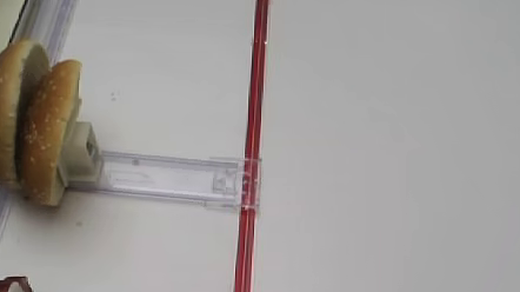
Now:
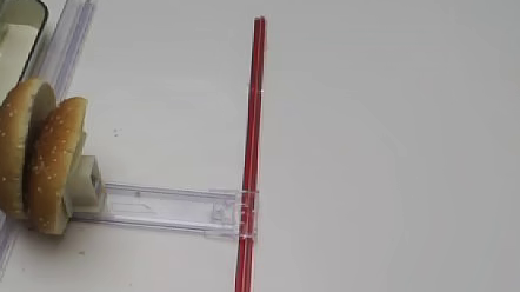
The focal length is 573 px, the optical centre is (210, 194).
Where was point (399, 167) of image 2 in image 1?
[408, 134]
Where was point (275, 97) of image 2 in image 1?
[280, 57]
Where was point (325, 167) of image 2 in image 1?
[331, 134]
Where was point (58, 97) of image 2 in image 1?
[51, 58]
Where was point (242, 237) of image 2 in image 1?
[244, 207]
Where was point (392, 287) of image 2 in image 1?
[398, 260]
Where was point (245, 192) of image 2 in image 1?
[247, 160]
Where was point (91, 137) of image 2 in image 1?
[87, 100]
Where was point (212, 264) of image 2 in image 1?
[213, 235]
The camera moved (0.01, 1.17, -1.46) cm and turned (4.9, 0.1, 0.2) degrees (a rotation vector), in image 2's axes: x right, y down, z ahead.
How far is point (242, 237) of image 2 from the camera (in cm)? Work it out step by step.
Same point in image 1: (244, 207)
Lens distortion: small
Corrected for the turn = (244, 207) rotated by (-4.9, -0.1, -0.2) degrees = (243, 256)
Disparity in y = 256 - 237 = 19 px
Pixels from centre = 256 - 194 = 62 px
Depth = (focal length × move down - pixels from centre × move ahead) / disparity = (573 × 1.17 - 62 × (-1.46)) / 19 = (670.41 - (-90.52)) / 19 = 760.93 / 19 = 40.0 cm
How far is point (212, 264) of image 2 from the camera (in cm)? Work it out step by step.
Same point in image 1: (213, 235)
Lens distortion: small
Corrected for the turn = (213, 235) rotated by (-4.9, -0.1, -0.2) degrees = (212, 285)
Disparity in y = 285 - 264 = 21 px
Pixels from centre = 285 - 194 = 91 px
Depth = (focal length × move down - pixels from centre × move ahead) / disparity = (573 × 1.17 - 91 × (-1.46)) / 21 = (670.41 - (-132.86)) / 21 = 803.27 / 21 = 38.3 cm
